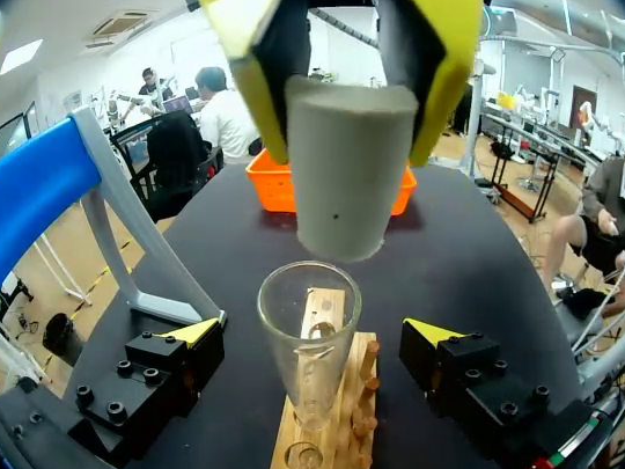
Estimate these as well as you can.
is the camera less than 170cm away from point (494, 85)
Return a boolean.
false
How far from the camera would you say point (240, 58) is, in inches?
roughly 2.4in
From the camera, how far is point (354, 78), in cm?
roughly 413.0cm
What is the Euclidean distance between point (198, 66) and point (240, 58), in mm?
roughly 6179mm
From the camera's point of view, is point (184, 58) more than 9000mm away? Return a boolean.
false
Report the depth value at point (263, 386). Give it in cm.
roughly 21.2cm
